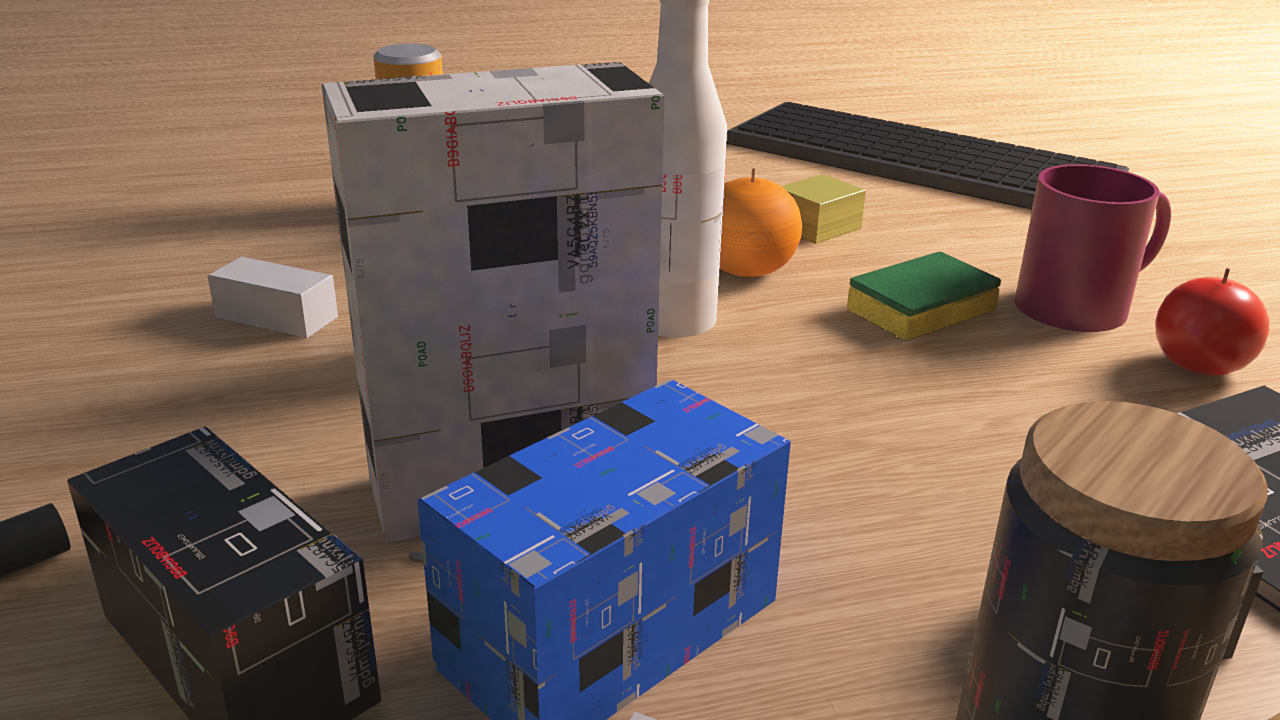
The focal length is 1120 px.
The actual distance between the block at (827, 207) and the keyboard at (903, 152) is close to 20.4 cm.
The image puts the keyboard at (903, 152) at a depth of 105.7 cm.
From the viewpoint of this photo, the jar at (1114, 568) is 34.2 cm away.
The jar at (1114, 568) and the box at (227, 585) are 30.7 cm apart.
